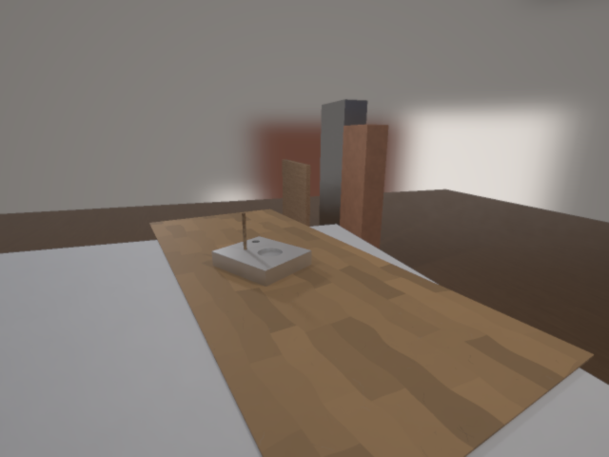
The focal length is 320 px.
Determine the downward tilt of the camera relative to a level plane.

16 degrees.

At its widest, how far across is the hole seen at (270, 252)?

1.2 inches.

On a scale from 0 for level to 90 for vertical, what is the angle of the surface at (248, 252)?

2 degrees.

